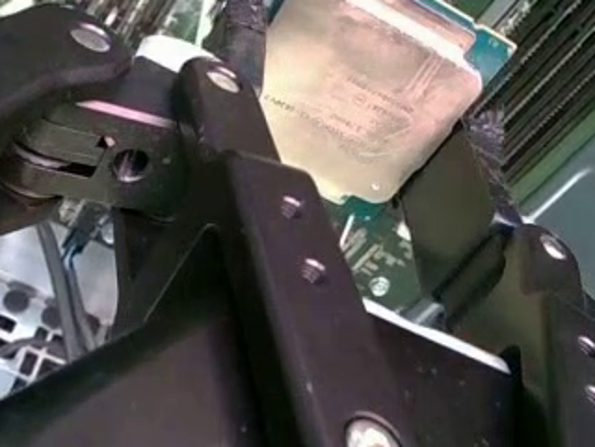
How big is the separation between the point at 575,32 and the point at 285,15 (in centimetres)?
11.2

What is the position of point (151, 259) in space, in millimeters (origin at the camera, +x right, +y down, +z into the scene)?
(-20, 5, 101)

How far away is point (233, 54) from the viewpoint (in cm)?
12.3

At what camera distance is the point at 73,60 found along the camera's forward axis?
0.10m

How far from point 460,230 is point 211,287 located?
6.5 cm

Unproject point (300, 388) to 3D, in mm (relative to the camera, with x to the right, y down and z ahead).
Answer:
(0, 14, 66)

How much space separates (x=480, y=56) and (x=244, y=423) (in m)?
0.10

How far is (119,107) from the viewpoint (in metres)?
0.10

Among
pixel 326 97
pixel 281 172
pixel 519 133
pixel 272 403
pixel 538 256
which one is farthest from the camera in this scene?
pixel 519 133

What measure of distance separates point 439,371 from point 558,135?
0.545 feet

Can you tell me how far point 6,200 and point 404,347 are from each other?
55mm

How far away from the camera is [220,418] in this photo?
0.222 ft

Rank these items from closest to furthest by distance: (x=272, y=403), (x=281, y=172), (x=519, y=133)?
(x=272, y=403)
(x=281, y=172)
(x=519, y=133)

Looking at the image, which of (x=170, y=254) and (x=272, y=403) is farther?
(x=170, y=254)

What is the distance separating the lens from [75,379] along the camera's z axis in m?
0.06

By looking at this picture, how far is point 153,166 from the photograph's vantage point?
105 mm

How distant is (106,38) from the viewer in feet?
0.34

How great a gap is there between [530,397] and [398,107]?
0.234ft

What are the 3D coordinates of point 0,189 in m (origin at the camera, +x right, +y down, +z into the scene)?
(-0.039, -0.005, 0.098)

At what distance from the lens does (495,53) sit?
143 mm

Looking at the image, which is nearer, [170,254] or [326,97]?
[170,254]

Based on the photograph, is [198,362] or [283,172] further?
[283,172]

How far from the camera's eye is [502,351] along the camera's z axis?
102 mm
